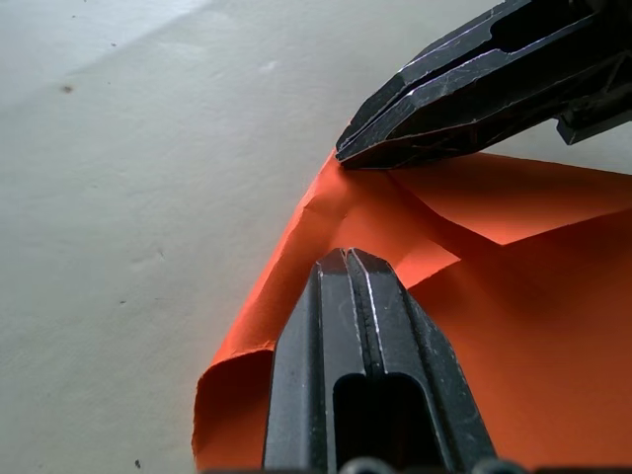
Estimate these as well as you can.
How far off is the spot at (146,370) from the spot at (100,89)? Answer in metres. Round it.
It comes to 0.10 metres.
How far off is the spot at (216,199) from the spot at (246,37)? Answer in metres. Round it.
It comes to 0.09 metres.
How far off is the spot at (571,142) from the spot at (286,318)? Answer in metres. Round it.
It comes to 0.11 metres.
For this image, determine the depth of the spot at (286,318). Answer in metres. Round it.
Roughly 0.09 metres.
the depth at the spot at (246,37)? Answer in metres. Round it.
Close to 0.16 metres.
